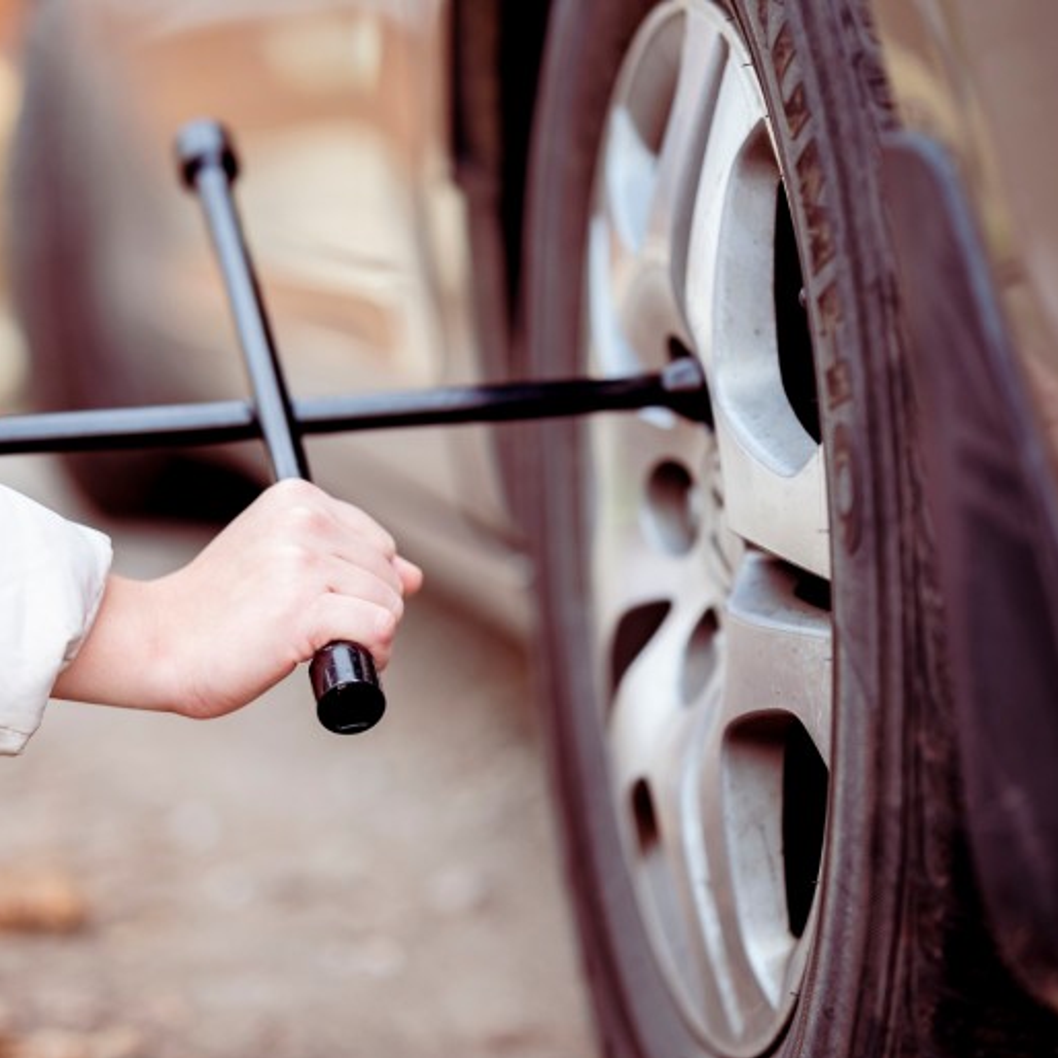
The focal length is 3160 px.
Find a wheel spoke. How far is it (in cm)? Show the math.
Pixel: (676, 814)
Opposite edges: (647, 649), (709, 1015)
Span in pixels = √((709 - 647)² + (1015 - 649)²) = 371 px
Physical span ≈ 15.0 cm
Distance from the camera = focal length · physical span / span in pixels = 3160 · 15.0 / 371 = 127.8 cm
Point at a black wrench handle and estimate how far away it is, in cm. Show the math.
Pixel: (274, 408)
Opposite edges: (200, 120), (357, 729)
Span in pixels = √((357 - 200)² + (729 - 120)²) = 629 px
Physical span ≈ 25.8 cm
Distance from the camera = focal length · physical span / span in pixels = 3160 · 25.8 / 629 = 129.6 cm
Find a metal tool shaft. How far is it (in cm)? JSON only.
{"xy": [324, 412], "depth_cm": 128.8}
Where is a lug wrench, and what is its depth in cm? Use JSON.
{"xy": [305, 416], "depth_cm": 128.6}
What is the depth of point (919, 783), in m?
0.996
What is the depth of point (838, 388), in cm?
103.5
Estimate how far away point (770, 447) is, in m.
1.155
